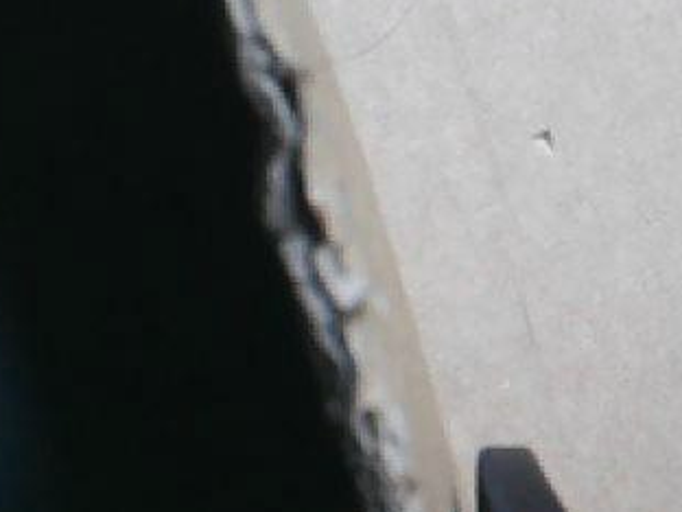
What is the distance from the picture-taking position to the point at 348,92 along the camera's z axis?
18.5 centimetres

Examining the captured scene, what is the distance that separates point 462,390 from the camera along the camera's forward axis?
0.190 metres

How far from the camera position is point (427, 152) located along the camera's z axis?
19.2 cm

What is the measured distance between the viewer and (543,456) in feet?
0.650

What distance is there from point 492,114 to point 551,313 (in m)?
0.039

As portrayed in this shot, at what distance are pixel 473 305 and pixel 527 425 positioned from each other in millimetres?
25

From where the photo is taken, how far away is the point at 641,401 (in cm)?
21.0

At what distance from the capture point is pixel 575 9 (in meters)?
0.210

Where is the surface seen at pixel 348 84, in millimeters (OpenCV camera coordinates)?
(1, -29, 185)

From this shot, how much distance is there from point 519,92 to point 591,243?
0.108 ft

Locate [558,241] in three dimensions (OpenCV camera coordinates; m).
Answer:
(0.042, -0.003, 0.204)

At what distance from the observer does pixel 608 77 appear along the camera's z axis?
0.213 metres

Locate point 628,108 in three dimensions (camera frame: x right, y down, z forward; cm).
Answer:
(5.8, -3.0, 21.5)

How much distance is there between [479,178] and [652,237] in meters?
0.043

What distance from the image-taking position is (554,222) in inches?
8.02

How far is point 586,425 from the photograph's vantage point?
20.3 centimetres
